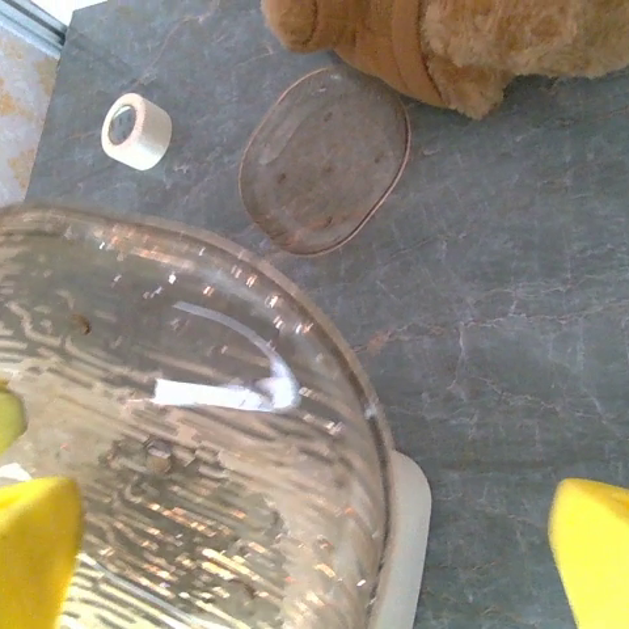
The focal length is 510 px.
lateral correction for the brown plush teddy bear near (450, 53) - Right.
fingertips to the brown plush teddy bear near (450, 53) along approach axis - 10 in.
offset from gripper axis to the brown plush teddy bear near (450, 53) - 3 in to the right and 3 in up.
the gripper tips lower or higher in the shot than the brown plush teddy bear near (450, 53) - Lower.
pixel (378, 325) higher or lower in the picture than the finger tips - Higher.
